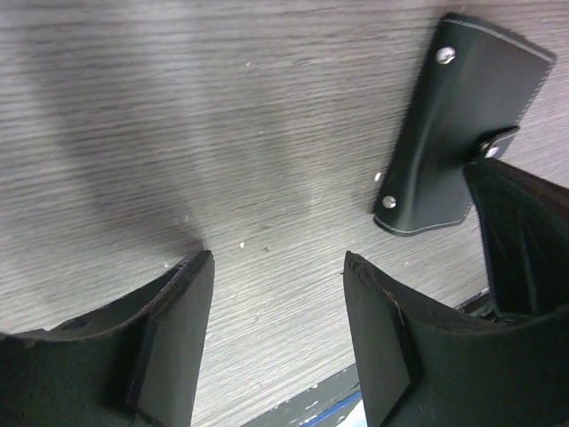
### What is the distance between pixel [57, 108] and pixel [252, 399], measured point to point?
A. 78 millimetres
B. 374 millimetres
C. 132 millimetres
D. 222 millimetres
D

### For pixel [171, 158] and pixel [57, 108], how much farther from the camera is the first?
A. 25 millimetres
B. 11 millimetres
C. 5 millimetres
A

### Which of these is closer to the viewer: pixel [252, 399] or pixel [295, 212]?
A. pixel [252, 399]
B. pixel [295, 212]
B

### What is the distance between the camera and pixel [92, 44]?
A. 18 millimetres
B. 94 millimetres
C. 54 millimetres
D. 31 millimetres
B

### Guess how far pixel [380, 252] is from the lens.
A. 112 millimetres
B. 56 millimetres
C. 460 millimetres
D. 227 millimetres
D

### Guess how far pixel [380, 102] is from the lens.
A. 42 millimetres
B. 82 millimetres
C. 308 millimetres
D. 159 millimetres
D

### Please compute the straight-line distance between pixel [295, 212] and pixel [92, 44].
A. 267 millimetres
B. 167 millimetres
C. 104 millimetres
C

